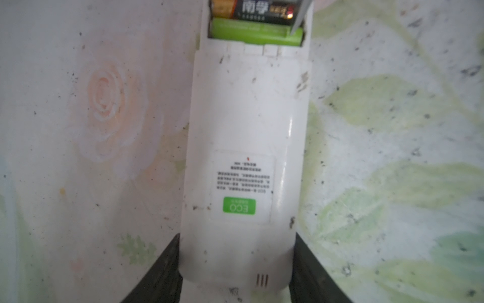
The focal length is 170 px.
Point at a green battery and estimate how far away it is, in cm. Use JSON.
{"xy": [249, 32], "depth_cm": 7.8}
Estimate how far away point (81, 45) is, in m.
0.13
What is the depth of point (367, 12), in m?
0.08
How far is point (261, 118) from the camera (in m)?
0.08
